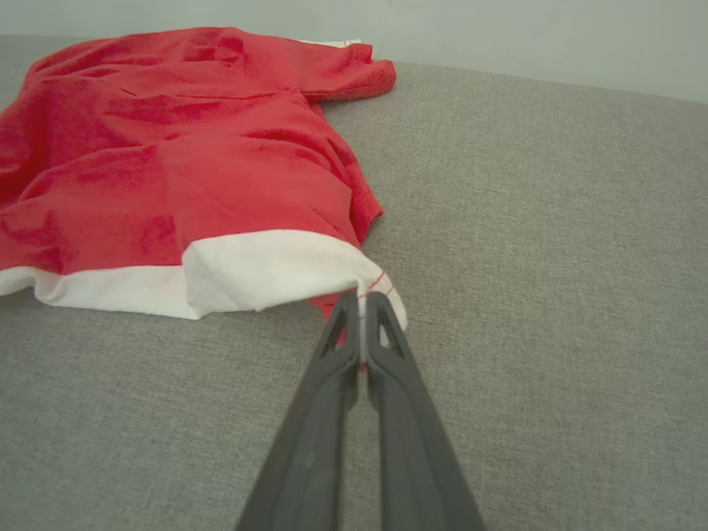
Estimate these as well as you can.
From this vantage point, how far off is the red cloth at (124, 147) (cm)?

20 centimetres

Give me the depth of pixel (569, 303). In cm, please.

17 centimetres

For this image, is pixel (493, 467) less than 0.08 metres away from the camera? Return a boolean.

false

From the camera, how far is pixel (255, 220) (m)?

0.13 metres

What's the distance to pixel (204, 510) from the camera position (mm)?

141 millimetres

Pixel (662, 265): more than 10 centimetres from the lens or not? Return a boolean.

true

